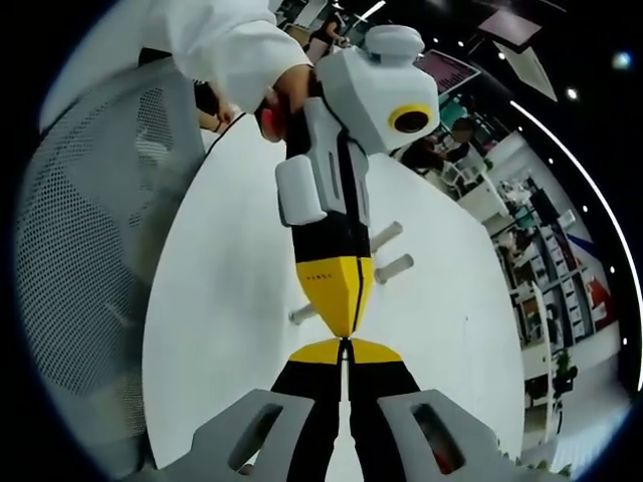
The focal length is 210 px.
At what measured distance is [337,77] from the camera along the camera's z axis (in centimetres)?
8.6

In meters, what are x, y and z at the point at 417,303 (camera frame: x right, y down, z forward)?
(0.145, 0.102, 0.346)

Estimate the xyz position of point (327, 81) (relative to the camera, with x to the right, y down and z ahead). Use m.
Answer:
(-0.004, -0.088, 0.089)

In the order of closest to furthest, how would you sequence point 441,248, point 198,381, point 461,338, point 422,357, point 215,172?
point 198,381 → point 215,172 → point 422,357 → point 461,338 → point 441,248

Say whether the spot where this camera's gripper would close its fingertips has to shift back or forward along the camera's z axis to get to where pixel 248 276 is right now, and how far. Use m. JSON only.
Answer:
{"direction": "forward", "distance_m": 0.096}

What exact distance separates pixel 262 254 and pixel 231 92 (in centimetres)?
18.0

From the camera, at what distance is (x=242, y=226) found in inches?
9.68

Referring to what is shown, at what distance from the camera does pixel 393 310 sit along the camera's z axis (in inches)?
12.15

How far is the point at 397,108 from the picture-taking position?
0.320 ft

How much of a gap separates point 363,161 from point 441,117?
6.087ft

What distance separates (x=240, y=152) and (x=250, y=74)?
22.3 cm

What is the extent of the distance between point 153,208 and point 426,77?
0.298 meters

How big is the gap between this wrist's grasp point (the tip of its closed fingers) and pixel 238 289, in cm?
13.6

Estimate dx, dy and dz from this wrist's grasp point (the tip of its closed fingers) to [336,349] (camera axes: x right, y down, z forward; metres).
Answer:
(-0.003, -0.011, -0.031)

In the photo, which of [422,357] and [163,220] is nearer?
[163,220]

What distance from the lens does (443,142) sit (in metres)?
1.930

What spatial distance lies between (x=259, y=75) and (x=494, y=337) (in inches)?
30.20

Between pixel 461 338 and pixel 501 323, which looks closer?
pixel 461 338

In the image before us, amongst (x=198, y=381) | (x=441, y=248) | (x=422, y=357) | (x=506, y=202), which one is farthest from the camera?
(x=506, y=202)

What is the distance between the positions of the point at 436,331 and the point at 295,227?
358 mm

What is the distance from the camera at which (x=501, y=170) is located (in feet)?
12.100

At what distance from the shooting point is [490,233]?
3149 mm

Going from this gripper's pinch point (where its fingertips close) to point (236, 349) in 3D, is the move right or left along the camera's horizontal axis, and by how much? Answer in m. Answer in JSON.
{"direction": "left", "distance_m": 0.101}

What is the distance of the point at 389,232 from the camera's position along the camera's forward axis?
31.3cm

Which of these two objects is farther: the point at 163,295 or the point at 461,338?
the point at 461,338

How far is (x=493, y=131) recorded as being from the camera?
11.408 ft

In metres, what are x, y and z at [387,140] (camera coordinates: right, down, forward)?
(0.036, -0.071, 0.128)
